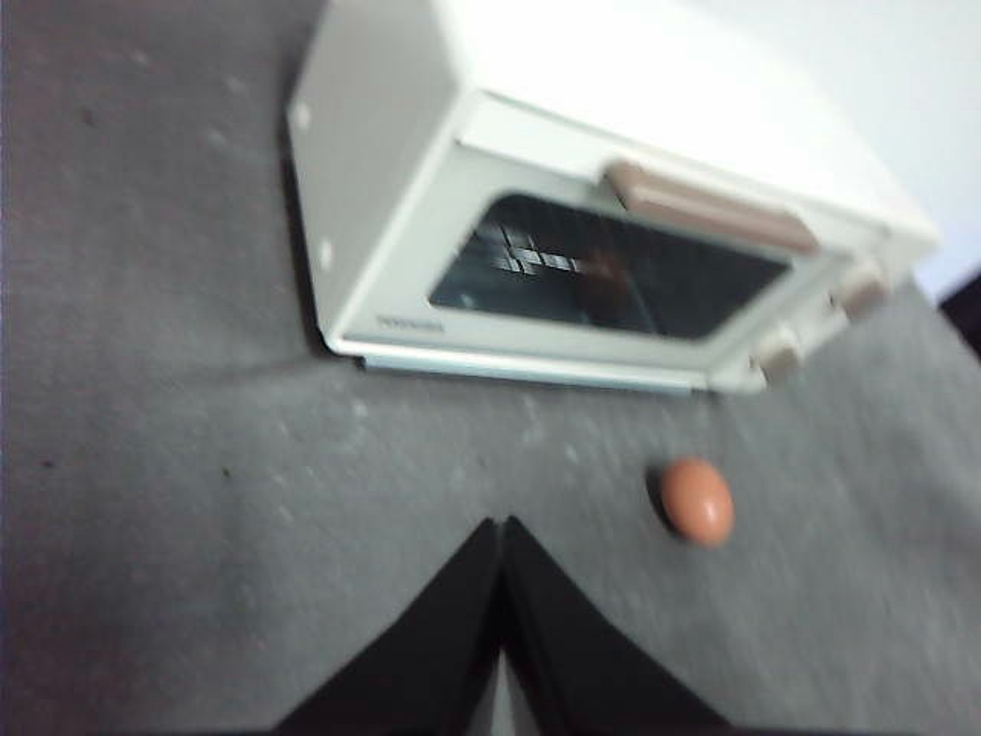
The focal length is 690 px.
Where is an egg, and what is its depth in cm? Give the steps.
Position in the image: (698, 502)
Endpoints: (697, 457), (697, 542)
Apparent size = 542 − 457 = 85 px
Physical size ≈ 5.7 cm
Depth = focal length × physical size ÷ apparent size = 690 × 5.7 ÷ 85 = 46.3 cm
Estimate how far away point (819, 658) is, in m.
0.467
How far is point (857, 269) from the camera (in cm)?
45.2
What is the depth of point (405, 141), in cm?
30.5
